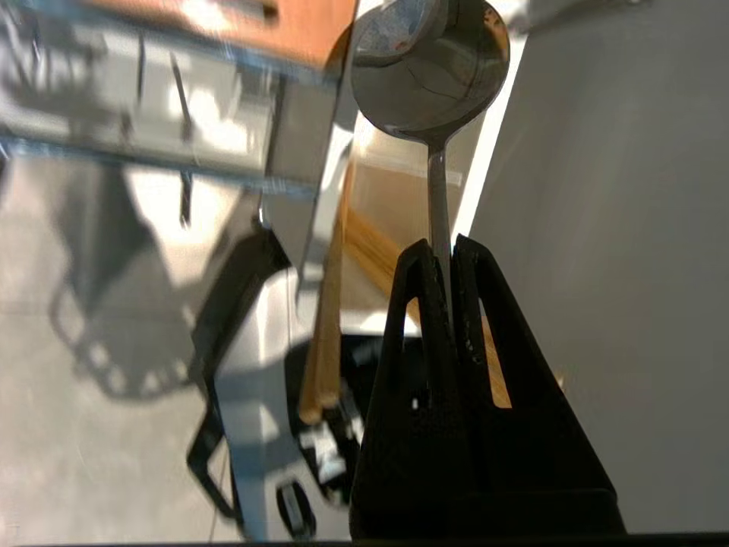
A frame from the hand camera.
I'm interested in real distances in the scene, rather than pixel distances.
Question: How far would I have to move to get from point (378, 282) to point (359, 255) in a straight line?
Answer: 1.7cm.

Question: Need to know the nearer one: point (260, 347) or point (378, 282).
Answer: Point (378, 282).

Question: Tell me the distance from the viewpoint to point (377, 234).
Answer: 25.3cm.

